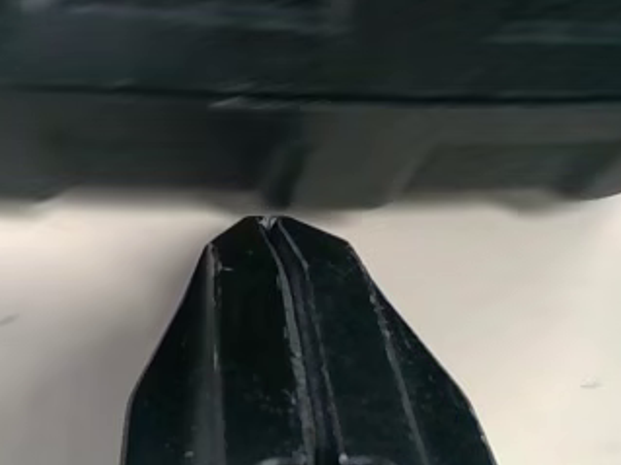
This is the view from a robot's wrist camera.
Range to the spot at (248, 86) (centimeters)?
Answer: 7.3
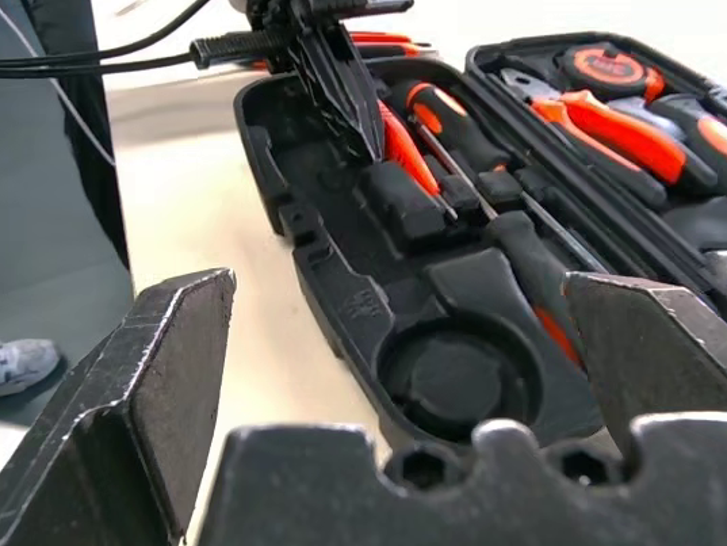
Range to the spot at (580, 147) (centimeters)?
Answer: 26.4
